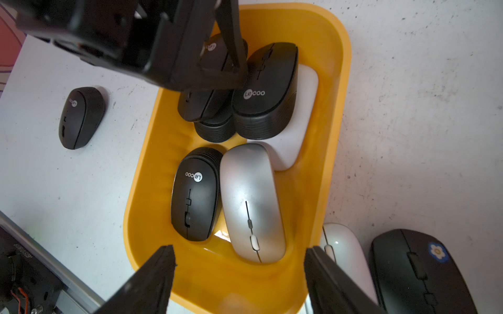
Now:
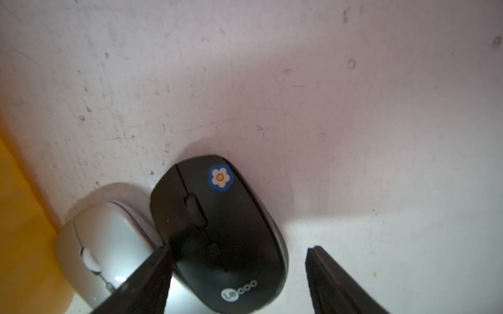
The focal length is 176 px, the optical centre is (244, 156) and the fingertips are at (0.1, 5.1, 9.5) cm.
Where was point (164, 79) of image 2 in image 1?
[410, 181]
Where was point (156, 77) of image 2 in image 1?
[405, 178]
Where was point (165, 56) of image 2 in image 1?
[415, 171]
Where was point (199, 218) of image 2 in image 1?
[421, 271]
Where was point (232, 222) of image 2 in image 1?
[446, 287]
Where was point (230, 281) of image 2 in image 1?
out of view
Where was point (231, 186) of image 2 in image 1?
[446, 262]
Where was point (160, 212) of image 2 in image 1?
[382, 254]
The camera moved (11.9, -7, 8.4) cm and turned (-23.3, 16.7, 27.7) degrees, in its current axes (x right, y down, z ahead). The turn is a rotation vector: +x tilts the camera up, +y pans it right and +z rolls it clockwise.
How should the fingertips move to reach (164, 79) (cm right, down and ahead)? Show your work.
Same point in image 1: (410, 181)
Lens distortion: small
Corrected for the turn = (410, 181) rotated by (23.3, -16.7, -27.7) degrees = (322, 50)
Disparity in x = 322 − 164 = 158 px
Pixels from centre = 322 − 244 = 78 px
Depth = (focal length × move right − pixels from centre × move ahead) ÷ disparity = (176 × 11.9 − 78 × 8.4) ÷ 158 = (2094.4 − 655.2) ÷ 158 = 1439.2 ÷ 158 = 9.1 cm
Right of the camera ≈ -4.1 cm
Down from the camera ≈ -3.7 cm
Offset = (right, down, depth) − fingertips = (-4.1, -3.7, 9.1) − (0.1, 5.1, 9.5) = (-4.2, -8.8, -0.4) cm
Between the fingers? no
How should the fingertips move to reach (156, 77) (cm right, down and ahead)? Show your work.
Same point in image 1: (405, 178)
Lens distortion: small
Corrected for the turn = (405, 178) rotated by (23.3, -16.7, -27.7) degrees = (318, 49)
Disparity in x = 318 − 156 = 162 px
Pixels from centre = 318 − 244 = 74 px
Depth = (focal length × move right − pixels from centre × move ahead) ÷ disparity = (176 × 11.9 − 74 × 8.4) ÷ 162 = (2094.4 − 621.6) ÷ 162 = 1472.8 ÷ 162 = 9.1 cm
Right of the camera ≈ -4.5 cm
Down from the camera ≈ -3.8 cm
Offset = (right, down, depth) − fingertips = (-4.5, -3.8, 9.1) − (0.1, 5.1, 9.5) = (-4.6, -8.9, -0.4) cm
Between the fingers? no
